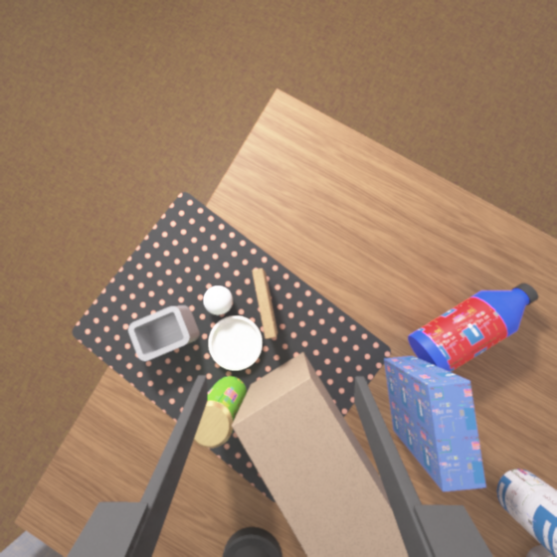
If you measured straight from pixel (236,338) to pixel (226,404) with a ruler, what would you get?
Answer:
Approximately 13.5 cm.
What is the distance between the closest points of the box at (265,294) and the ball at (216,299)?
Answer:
Approximately 4.2 cm.
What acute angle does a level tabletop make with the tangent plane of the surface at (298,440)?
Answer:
Approximately 0 deg.
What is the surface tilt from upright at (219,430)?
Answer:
Approximately 90 deg.
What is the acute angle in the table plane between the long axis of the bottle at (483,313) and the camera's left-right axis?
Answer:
Approximately 31 deg.
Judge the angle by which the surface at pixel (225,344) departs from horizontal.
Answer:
Approximately 0 deg.
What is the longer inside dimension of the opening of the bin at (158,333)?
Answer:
Approximately 6.3 cm.
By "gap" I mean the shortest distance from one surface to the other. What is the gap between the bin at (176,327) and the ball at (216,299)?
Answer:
Approximately 2.9 cm.
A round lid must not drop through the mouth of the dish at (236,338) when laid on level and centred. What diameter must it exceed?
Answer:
Approximately 7.4 cm.
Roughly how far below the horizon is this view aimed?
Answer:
Approximately 85 deg.
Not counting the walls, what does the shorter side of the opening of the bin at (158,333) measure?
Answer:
Approximately 4.2 cm.
